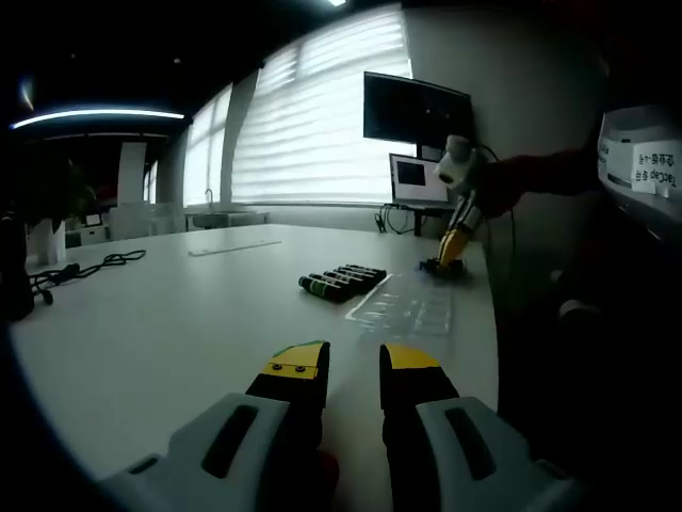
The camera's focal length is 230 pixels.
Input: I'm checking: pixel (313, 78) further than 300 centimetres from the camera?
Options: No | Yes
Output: No
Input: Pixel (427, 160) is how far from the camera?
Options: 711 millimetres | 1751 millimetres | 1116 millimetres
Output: 1116 millimetres
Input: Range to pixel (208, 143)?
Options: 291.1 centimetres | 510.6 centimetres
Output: 291.1 centimetres
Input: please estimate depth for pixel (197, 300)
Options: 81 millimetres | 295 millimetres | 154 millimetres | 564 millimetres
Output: 295 millimetres
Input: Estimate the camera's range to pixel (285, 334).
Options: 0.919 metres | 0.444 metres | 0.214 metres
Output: 0.214 metres
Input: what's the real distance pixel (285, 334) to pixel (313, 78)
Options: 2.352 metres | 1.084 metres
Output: 2.352 metres
